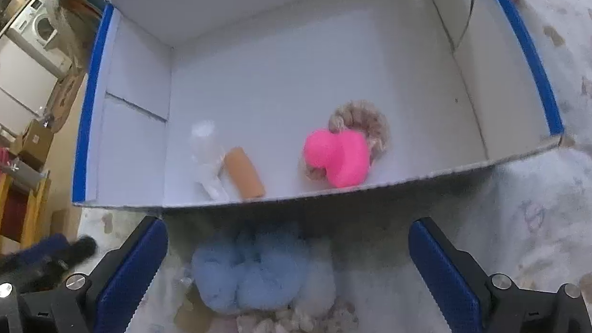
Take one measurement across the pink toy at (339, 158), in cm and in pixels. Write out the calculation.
Physical span ≈ 4.8 cm
Opposite edges: (303, 158), (369, 158)
Apparent span = 369 − 303 = 66 px
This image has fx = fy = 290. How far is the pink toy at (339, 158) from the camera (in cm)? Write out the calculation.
Depth = focal length × physical span ÷ apparent span = 290 × 4.8 ÷ 66 = 21.1 cm
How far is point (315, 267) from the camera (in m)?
0.182
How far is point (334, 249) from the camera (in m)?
0.214
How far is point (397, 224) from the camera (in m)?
0.206
